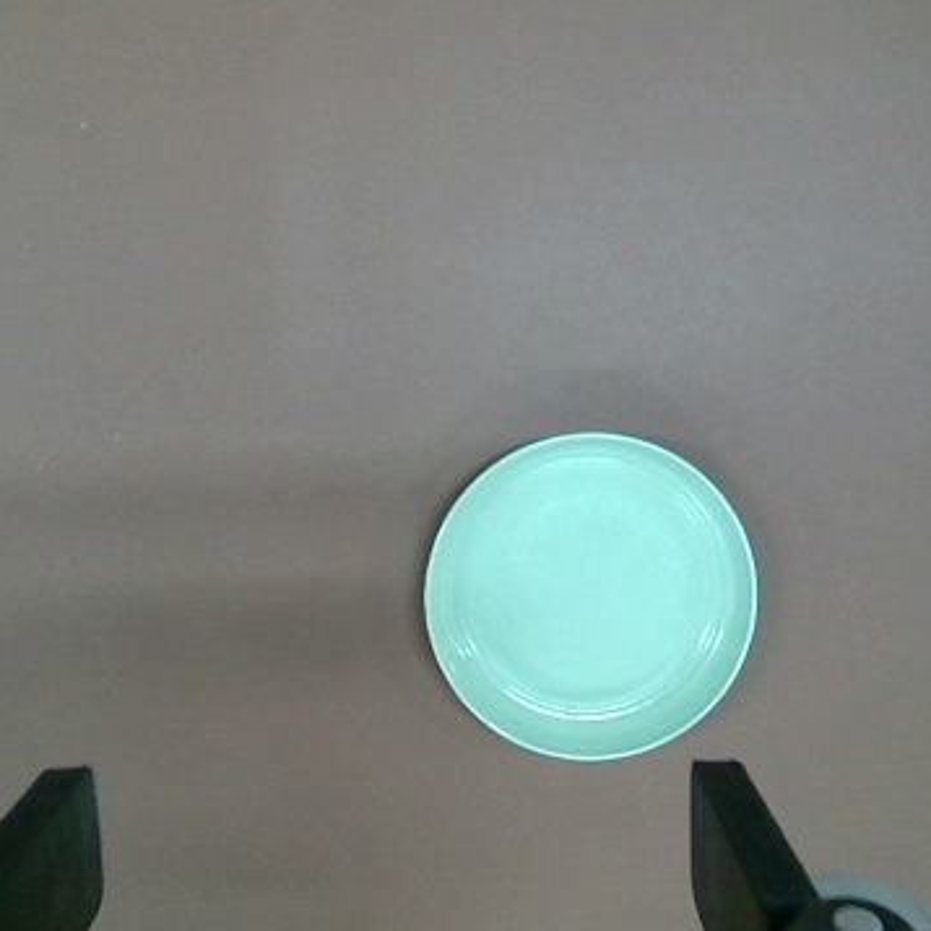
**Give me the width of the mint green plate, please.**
19.8 centimeters

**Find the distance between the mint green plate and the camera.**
61.6 centimeters

